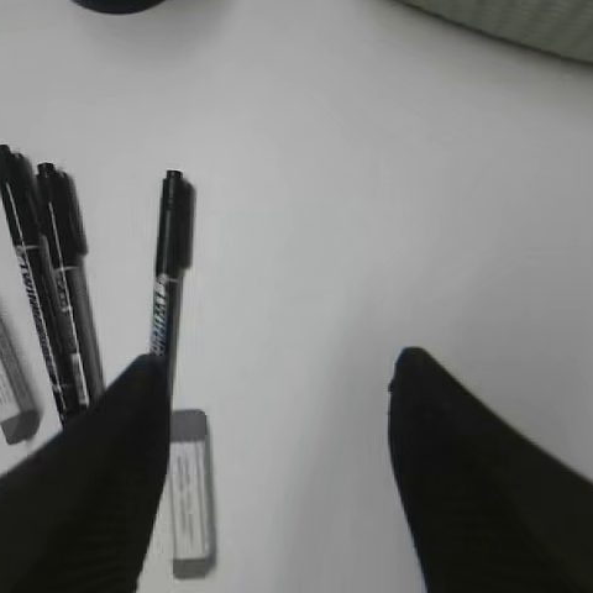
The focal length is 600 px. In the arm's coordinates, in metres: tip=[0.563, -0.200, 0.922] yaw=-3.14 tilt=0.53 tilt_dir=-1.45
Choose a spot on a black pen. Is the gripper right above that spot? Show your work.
Black pen: pixel (63, 229)
Where the gripper would land: (296, 363)
Error right in the picture ≈ -0.099 m
Error up in the picture ≈ 0.057 m
Picture right, in the arm's axes = (cos(yaw), sin(yaw)) = (cos(-3.14), sin(-3.14)) = (-1.000, -0.002)
Picture up, in the arm's axes = (-sin(yaw), cos(yaw)) = (0.002, -1.000)
Move = error right · picture right + error up · picture up = -0.099 · (-1.000, -0.002) + 0.057 · (0.002, -1.000) = (0.099, -0.057) m
Goal = tip + move = (0.563, -0.200) + (0.099, -0.057) = (0.662, -0.257) m
Length of the move = √(0.099² + (-0.057)²) = 0.114 m
Lined up (within 0.02 m)? 0.114 ≥ 0.02, so no
